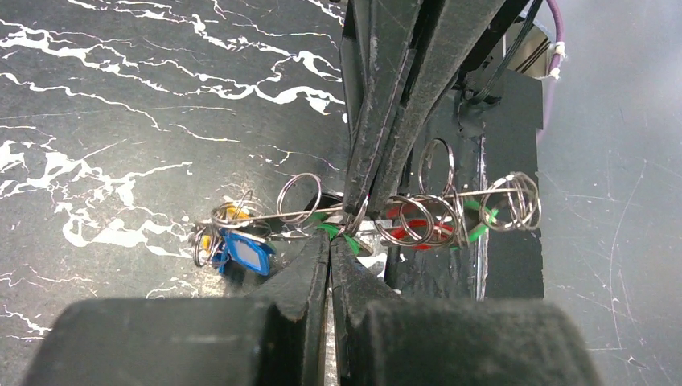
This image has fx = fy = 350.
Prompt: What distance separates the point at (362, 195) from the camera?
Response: 12.0 cm.

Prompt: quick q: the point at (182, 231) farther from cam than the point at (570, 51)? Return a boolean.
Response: False

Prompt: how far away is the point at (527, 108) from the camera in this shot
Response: 34.1 cm.

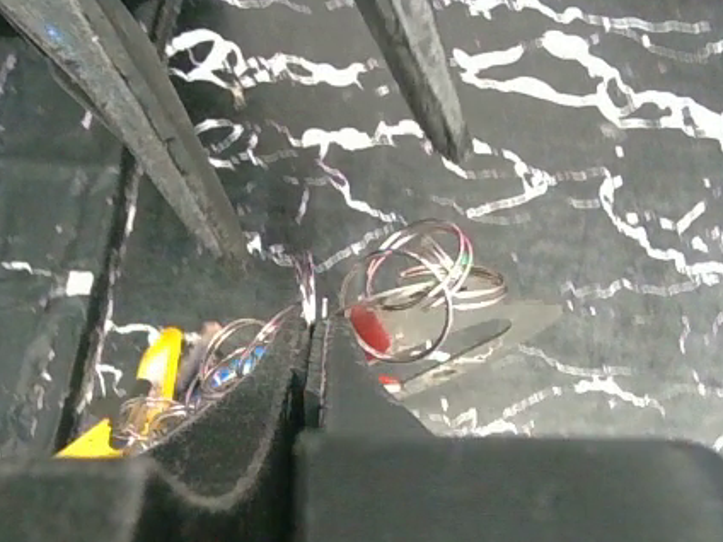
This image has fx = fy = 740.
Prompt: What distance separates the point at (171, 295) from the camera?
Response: 30.2 cm.

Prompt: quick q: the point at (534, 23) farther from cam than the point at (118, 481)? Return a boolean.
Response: True

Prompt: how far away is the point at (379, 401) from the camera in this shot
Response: 9.8 cm.

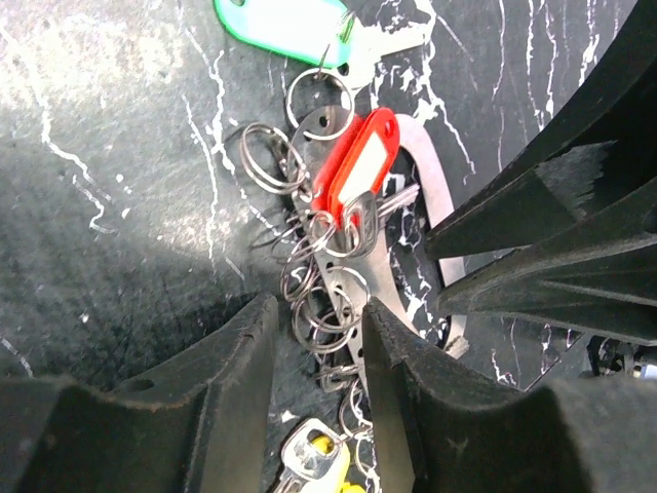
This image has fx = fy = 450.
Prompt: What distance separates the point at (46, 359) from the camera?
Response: 11.1 cm.

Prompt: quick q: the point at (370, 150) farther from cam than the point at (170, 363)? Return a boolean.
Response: True

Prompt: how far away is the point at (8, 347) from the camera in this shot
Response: 10.5 cm.

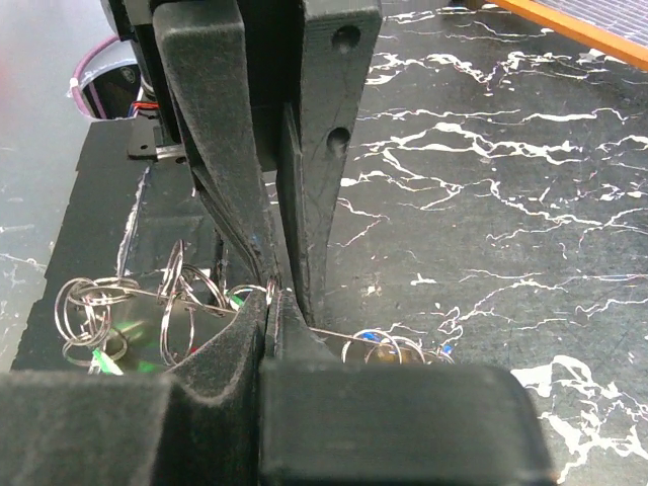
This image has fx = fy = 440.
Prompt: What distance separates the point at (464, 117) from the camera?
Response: 39.4 cm.

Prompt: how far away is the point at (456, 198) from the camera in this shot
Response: 33.8 cm.

